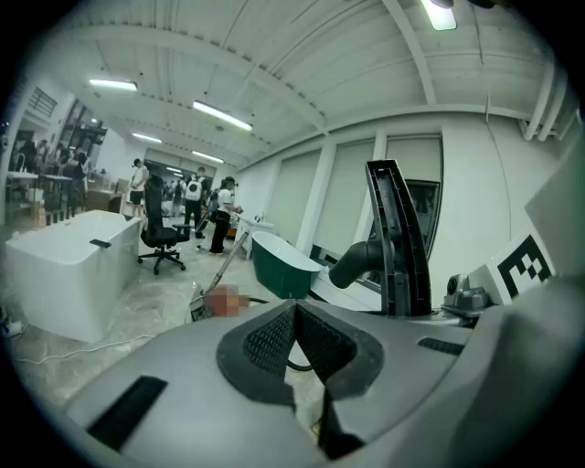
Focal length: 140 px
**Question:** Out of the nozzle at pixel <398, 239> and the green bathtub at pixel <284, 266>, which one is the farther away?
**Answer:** My answer is the green bathtub.

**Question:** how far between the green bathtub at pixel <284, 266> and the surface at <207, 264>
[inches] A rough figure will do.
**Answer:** Roughly 51in.

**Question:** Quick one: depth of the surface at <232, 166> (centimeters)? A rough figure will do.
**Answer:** It's about 500cm away.

